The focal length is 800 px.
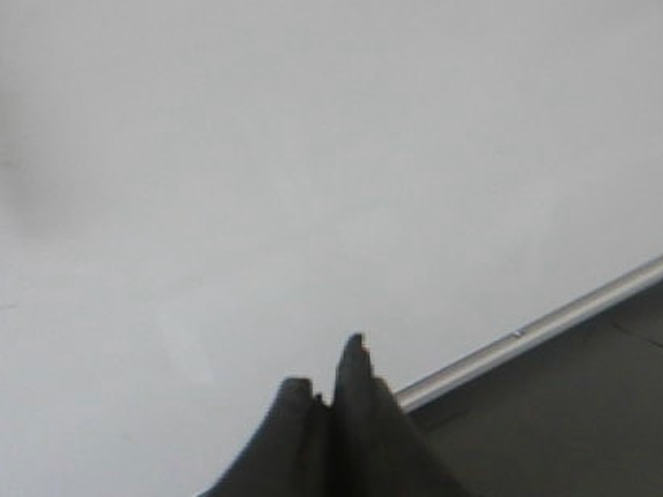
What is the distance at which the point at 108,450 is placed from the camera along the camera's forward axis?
0.43 meters

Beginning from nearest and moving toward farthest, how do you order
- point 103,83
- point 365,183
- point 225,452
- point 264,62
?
point 103,83, point 264,62, point 365,183, point 225,452

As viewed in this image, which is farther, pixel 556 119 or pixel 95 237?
pixel 556 119

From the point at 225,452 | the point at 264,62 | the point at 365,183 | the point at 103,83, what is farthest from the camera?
the point at 225,452

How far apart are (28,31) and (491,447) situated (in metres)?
1.01

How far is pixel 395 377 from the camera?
1.609 ft

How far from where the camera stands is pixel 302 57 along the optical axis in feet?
1.28

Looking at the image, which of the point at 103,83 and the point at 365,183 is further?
the point at 365,183

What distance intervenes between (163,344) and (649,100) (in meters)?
0.32

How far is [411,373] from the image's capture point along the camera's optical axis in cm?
49.4

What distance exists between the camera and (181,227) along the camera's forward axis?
0.40 metres

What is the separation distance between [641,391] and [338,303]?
0.94 metres

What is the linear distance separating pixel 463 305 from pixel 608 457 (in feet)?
2.69

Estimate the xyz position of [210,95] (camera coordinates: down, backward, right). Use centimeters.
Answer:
(-7.3, -38.1, -5.7)

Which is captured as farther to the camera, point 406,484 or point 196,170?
point 196,170

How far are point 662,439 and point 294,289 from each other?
0.96 meters

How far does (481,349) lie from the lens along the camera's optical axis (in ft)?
1.67

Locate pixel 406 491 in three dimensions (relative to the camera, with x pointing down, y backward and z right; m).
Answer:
(0.026, -0.085, 0.008)

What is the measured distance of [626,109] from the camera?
481 mm

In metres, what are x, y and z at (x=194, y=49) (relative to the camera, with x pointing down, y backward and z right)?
(-0.092, -0.370, -0.063)

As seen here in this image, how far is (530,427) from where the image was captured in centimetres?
121.2

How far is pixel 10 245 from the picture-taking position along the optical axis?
37.0 centimetres

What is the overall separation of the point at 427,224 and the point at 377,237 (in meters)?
0.03
